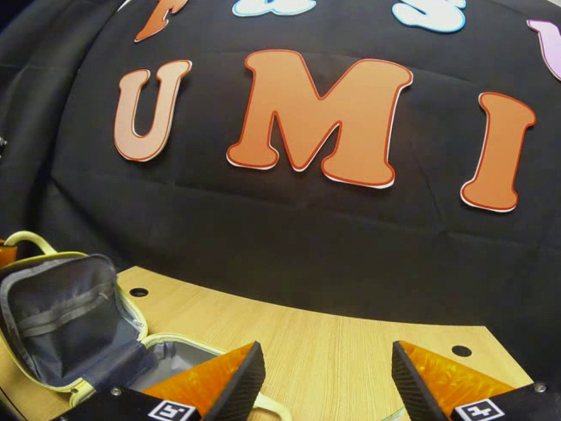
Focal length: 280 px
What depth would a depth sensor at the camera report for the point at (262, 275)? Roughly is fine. 0.66 m
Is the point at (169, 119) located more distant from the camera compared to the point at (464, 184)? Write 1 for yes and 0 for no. 1
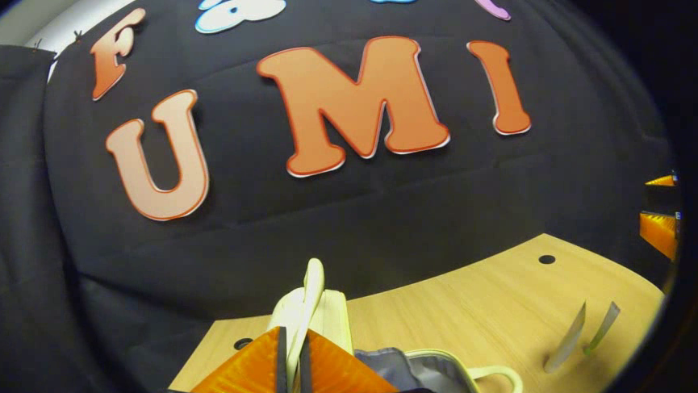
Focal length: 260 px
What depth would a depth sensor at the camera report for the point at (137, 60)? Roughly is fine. 0.44 m
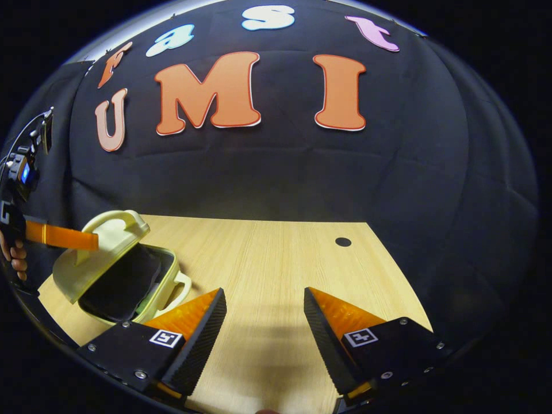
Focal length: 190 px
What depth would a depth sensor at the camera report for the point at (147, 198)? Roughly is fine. 0.67 m
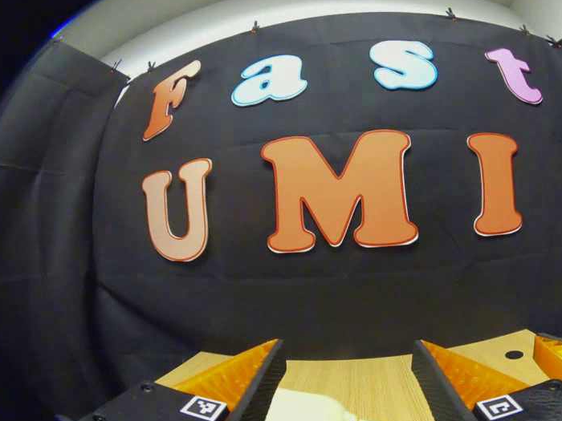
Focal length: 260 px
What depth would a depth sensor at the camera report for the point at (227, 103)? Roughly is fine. 0.69 m
